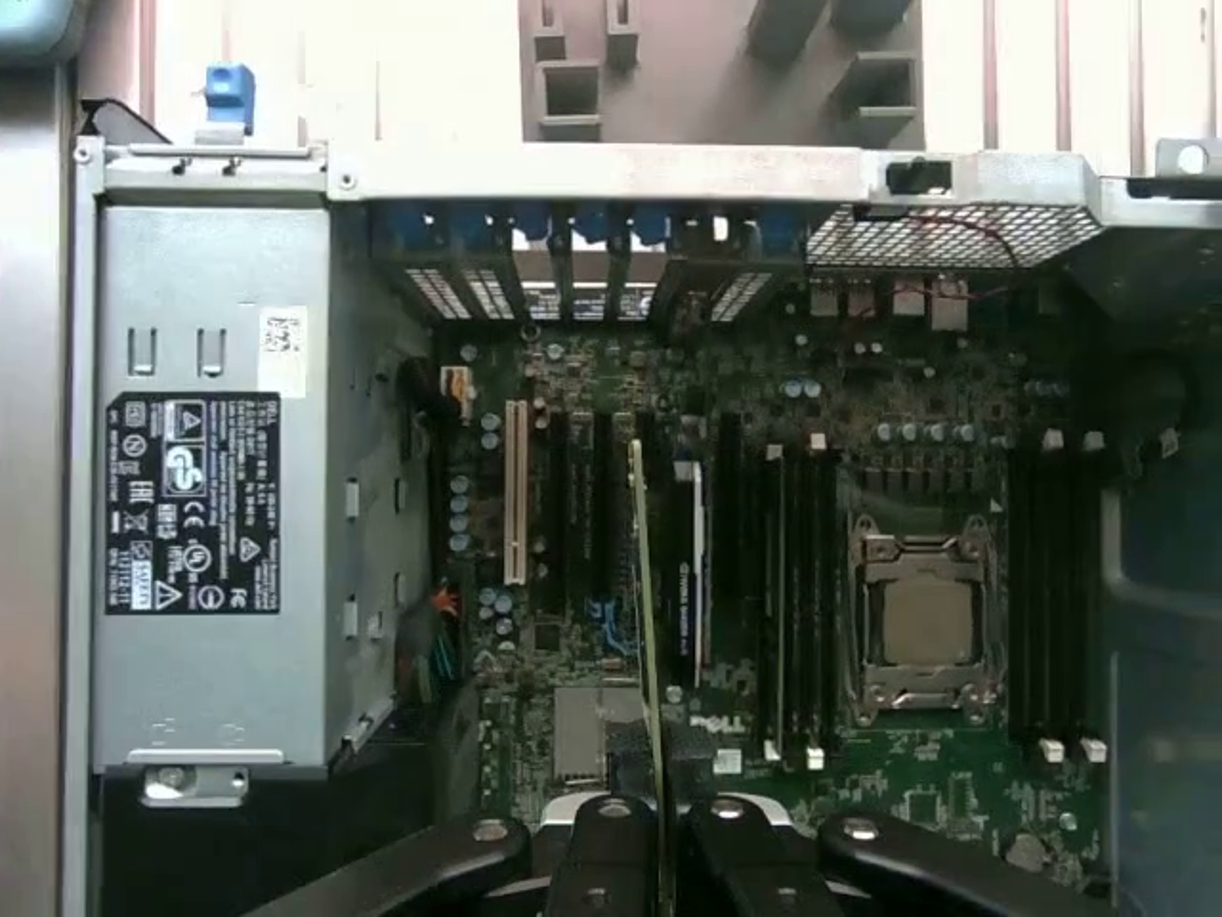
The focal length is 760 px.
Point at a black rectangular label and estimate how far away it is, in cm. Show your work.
Pixel: (193, 501)
Endpoints: (191, 394), (191, 614)
Size in the image = 614 - 394 = 220 px
True size ≈ 6.4 cm
Distance from the camera = focal length × true size / size in the image = 760 × 6.4 / 220 = 22.1 cm
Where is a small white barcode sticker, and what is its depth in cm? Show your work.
Pixel: (283, 331)
Endpoints: (283, 308), (283, 398)
Size in the image = 398 - 308 = 90 px
True size ≈ 2.6 cm
Distance from the camera = focal length × true size / size in the image = 760 × 2.6 / 90 = 22.0 cm
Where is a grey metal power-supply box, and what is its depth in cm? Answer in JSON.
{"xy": [365, 287], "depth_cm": 25.7}
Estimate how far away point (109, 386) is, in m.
0.217
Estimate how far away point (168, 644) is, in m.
0.217
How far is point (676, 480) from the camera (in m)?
0.301
